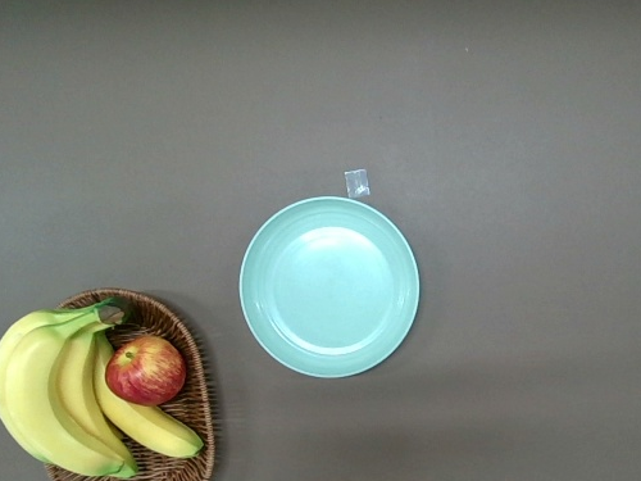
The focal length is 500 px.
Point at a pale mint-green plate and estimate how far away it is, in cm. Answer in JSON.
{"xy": [328, 275], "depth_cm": 55.9}
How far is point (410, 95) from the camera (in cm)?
54.5
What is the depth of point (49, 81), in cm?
56.4
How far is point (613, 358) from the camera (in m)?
0.558
